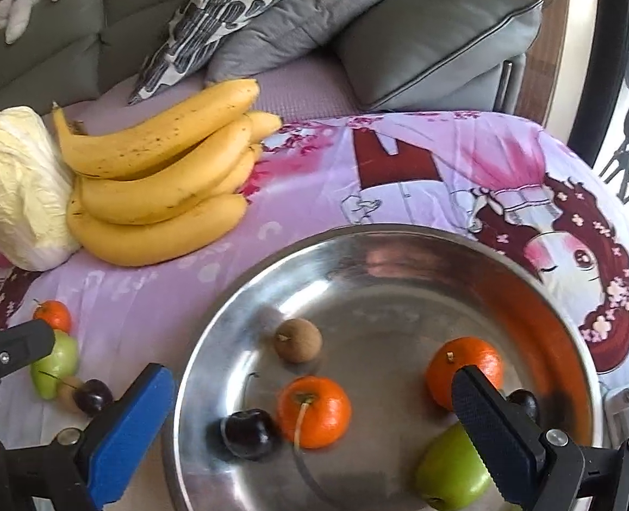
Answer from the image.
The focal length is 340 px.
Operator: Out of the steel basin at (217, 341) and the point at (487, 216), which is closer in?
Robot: steel basin at (217, 341)
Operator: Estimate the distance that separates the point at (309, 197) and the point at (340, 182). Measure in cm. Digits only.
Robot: 3.3
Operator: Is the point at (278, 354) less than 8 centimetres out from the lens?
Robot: no
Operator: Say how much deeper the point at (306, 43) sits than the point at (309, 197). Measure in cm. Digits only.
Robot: 18.1
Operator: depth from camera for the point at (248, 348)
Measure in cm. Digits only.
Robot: 19.3
